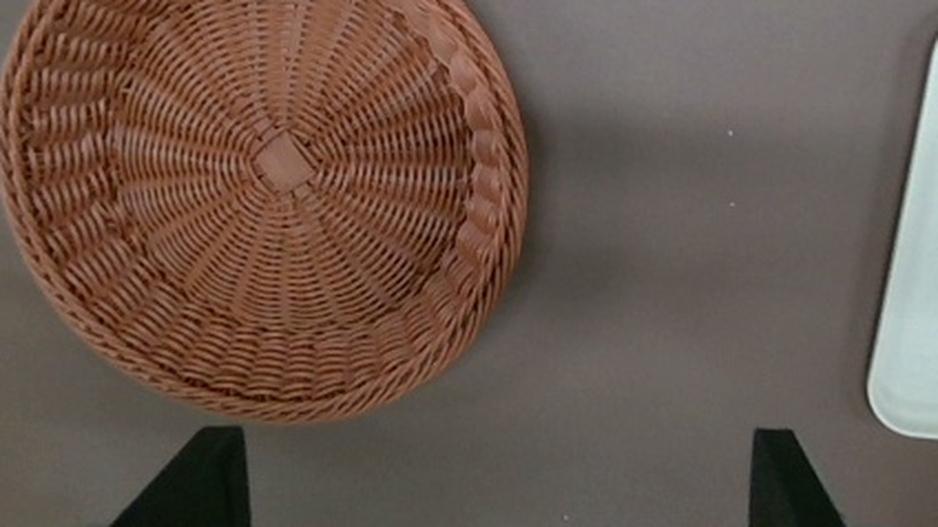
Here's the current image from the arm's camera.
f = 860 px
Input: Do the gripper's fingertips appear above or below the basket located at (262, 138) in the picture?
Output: In the picture, the gripper's fingertips are below the basket located at (262, 138).
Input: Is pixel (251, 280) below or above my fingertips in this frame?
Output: Pixel (251, 280) appears above the fingertips in the frame.
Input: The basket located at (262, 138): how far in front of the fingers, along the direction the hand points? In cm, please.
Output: 34.4 centimetres.
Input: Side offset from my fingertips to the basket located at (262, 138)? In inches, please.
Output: That's 6.5 inches left.
